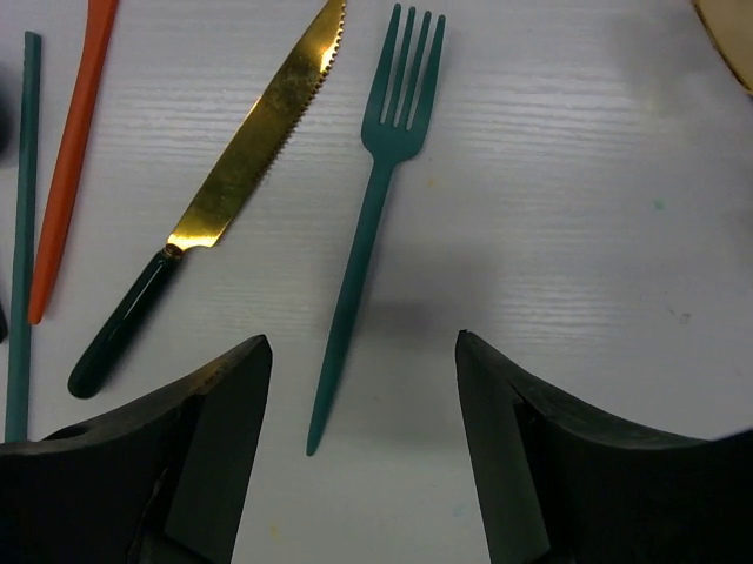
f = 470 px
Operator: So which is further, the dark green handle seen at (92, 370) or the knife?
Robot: dark green handle
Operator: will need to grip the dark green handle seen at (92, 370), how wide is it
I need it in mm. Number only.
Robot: 12
